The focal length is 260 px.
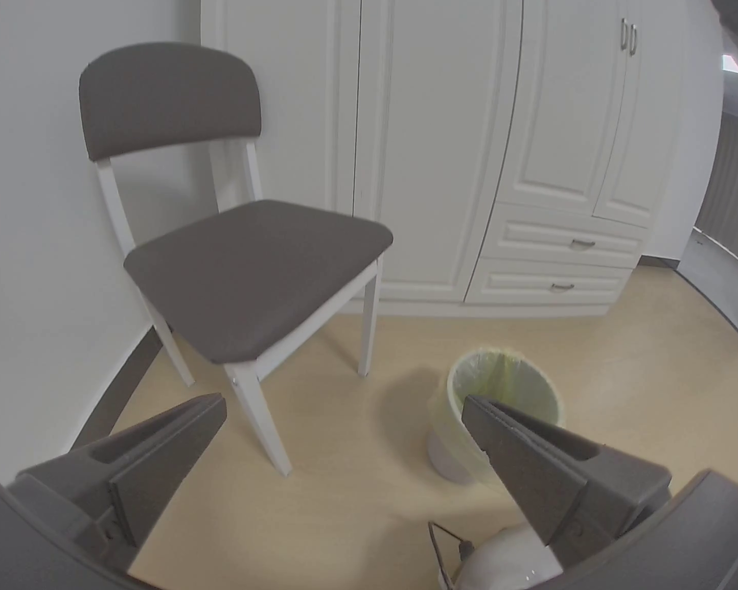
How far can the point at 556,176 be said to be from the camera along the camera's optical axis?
0.65 m

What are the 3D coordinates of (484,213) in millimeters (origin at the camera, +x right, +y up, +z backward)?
(337, 229, -714)

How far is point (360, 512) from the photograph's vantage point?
0.46 m

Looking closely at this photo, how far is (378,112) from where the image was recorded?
544mm

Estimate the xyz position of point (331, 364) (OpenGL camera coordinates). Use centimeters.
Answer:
(-10.6, -20.4, -76.0)

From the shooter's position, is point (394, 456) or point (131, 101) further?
point (394, 456)

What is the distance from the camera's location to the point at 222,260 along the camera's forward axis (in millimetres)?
353

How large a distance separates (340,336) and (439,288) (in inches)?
14.35

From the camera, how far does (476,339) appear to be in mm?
887

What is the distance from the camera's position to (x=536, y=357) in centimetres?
83.0

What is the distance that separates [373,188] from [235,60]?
1.492ft

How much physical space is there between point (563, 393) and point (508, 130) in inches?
30.77

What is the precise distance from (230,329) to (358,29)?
663mm

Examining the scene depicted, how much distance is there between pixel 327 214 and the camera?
1.737 feet

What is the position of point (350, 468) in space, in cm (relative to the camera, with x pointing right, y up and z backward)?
(-3.5, -38.5, -53.4)

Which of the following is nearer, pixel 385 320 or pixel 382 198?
pixel 382 198

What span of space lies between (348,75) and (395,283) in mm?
610

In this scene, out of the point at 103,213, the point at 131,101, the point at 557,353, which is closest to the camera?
the point at 131,101

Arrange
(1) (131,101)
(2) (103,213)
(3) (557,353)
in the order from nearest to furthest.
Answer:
(1) (131,101)
(2) (103,213)
(3) (557,353)

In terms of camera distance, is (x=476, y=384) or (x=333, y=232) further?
(x=476, y=384)

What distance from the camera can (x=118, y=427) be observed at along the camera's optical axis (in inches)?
18.72

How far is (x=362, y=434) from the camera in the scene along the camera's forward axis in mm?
599

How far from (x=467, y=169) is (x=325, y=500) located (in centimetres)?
84.6
